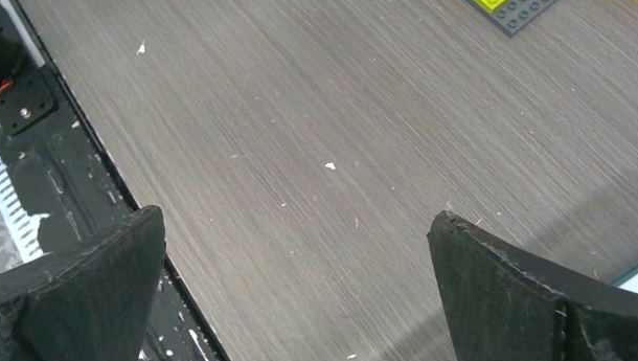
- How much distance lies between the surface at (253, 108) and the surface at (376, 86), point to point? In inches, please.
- about 5.4 inches
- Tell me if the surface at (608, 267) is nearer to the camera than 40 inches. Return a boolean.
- true
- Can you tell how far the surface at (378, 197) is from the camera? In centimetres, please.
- about 45.8 centimetres
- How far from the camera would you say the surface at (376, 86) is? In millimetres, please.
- about 490 millimetres
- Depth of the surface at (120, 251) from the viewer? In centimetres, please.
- about 11.3 centimetres
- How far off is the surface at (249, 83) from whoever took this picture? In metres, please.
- about 0.509 metres
